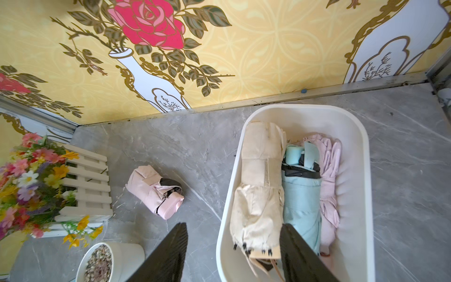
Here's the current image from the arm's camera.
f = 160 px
1. Tell me which way, left or right, the TCP should go for the white storage box @ (303, 119). Answer in a sentence.
Measured against the claw, the white storage box @ (303, 119) lies right.
2. Along the tool's pointing axis, how far past the tip is the white storage box @ (303, 119)? Answer in a sentence.
The approach depth from the fingertips to the white storage box @ (303, 119) is about 17.7 cm.
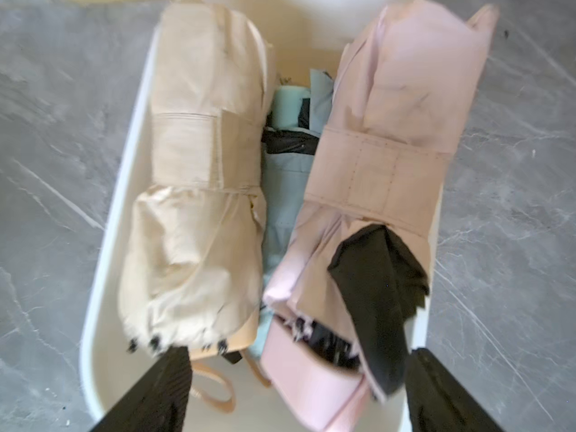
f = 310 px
3. Along the tool's pointing axis, how far past the tip is the white storage box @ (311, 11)? Answer in a sentence.
The approach depth from the fingertips to the white storage box is about 15.1 cm.
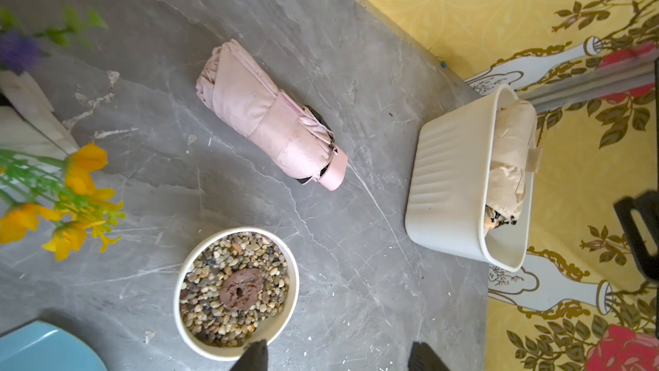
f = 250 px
4. Along the tool's pointing axis, how far past the tip is the white storage box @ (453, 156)? Answer in a sentence.
The approach depth from the fingertips to the white storage box is about 30.8 cm.
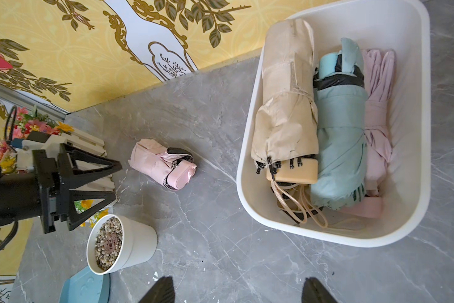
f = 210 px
5. Along the tool's pointing axis, how far past the tip is the white storage box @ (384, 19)? Answer in a sentence.
The approach depth from the fingertips to the white storage box is about 20.8 cm.
